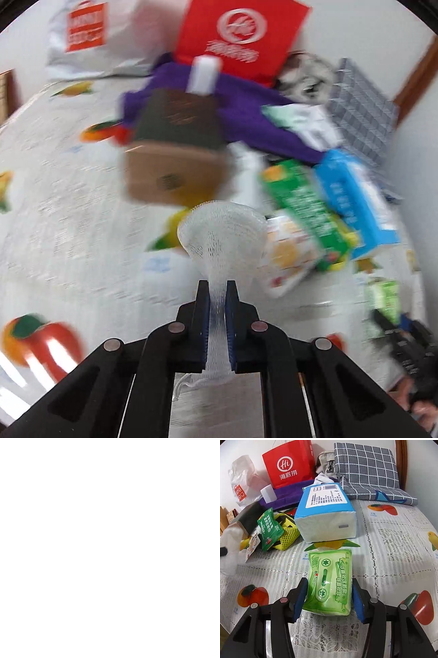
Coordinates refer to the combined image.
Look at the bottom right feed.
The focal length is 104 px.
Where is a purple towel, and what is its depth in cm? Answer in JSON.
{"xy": [288, 492], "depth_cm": 38.8}
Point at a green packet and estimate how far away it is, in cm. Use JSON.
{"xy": [269, 529], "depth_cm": 17.7}
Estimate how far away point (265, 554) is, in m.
0.174
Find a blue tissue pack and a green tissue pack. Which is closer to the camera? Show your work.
Blue tissue pack: pixel (326, 515), depth ≈ 13.3 cm
Green tissue pack: pixel (331, 581), depth ≈ 10.0 cm
Depths: 10.0 < 13.3
Answer: green tissue pack
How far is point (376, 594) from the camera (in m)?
0.110
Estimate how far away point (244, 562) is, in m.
0.171
